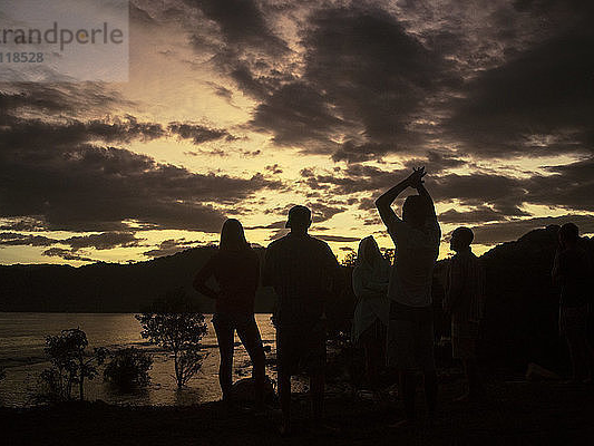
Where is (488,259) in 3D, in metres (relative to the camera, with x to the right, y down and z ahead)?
(7.72, 1.46, 20.46)

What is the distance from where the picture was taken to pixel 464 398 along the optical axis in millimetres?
6831

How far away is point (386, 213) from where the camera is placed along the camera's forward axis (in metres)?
4.95

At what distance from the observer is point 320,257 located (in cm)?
501

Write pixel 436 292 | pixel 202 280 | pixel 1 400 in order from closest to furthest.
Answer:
pixel 202 280 → pixel 436 292 → pixel 1 400

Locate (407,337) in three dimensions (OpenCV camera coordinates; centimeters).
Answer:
(105, 109, 485)

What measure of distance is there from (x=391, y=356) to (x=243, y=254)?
2364 millimetres

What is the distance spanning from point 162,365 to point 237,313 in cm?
4533

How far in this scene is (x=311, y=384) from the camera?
4945mm

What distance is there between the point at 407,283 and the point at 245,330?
2306 mm

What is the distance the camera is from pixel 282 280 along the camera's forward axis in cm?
494

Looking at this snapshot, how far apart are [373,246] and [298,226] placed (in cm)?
255

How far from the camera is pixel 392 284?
16.4ft

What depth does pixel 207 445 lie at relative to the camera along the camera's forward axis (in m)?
4.78

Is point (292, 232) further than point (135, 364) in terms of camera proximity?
No

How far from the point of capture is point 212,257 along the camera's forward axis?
6.27m

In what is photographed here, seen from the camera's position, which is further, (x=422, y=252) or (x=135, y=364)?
(x=135, y=364)

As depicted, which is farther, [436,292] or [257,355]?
[436,292]

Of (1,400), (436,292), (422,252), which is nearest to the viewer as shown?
(422,252)

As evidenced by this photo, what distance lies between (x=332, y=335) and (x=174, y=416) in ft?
66.6

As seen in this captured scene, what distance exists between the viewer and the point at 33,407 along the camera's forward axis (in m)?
7.21

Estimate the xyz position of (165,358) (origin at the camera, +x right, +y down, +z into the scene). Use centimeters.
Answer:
(-1421, 1464, 5479)

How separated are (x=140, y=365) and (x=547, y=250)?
905 inches
